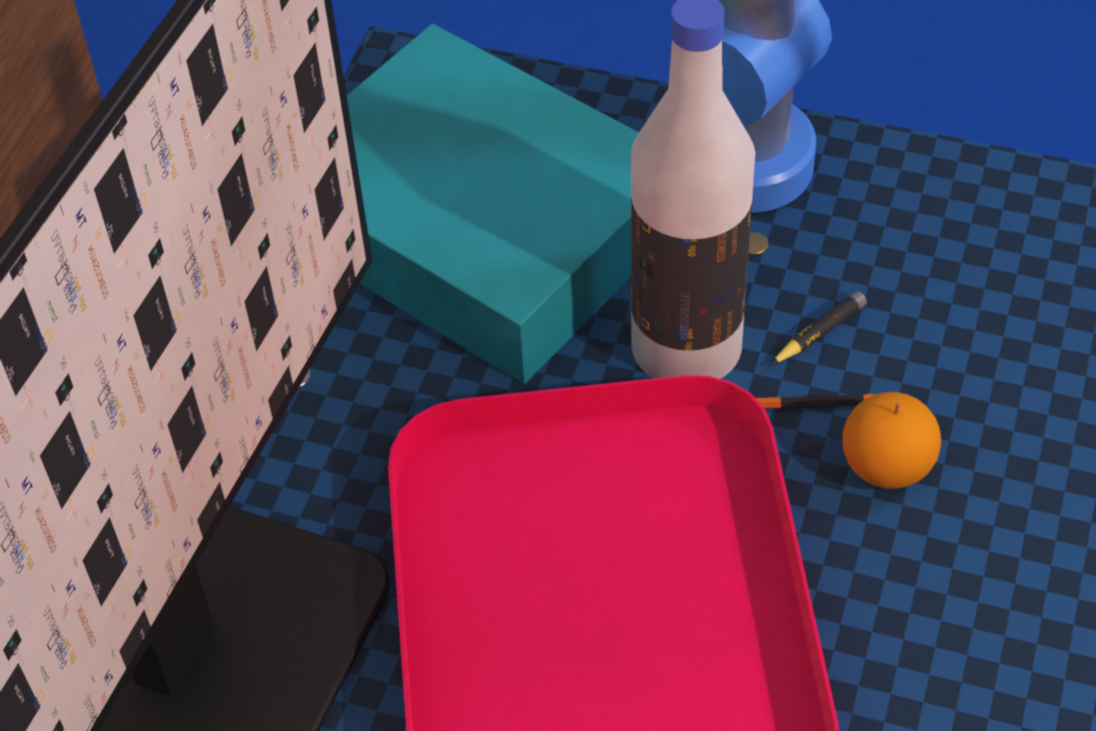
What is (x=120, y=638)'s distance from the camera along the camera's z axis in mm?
1068

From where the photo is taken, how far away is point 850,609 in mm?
1218

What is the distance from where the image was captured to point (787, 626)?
3.964 ft

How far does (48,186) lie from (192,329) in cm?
18.6

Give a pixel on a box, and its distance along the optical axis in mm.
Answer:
[490, 200], 1355 mm

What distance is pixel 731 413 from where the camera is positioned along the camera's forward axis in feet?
4.296

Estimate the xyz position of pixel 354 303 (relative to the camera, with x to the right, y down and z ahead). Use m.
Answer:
(-0.137, -0.044, 1.386)

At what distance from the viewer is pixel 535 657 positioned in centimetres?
120.1

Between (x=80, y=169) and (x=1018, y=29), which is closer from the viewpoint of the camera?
(x=80, y=169)

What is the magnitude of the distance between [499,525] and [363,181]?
0.899 feet

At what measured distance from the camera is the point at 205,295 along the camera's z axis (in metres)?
1.053

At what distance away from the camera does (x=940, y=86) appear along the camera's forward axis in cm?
275.3

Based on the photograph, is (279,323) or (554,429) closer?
(279,323)

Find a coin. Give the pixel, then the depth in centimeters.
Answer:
(757, 243), 140.5 centimeters

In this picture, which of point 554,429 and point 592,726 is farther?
point 554,429

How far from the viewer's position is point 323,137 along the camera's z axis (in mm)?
1146

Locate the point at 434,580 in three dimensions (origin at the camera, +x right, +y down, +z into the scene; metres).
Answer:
(-0.071, 0.136, 1.238)

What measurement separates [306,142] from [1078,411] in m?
0.547
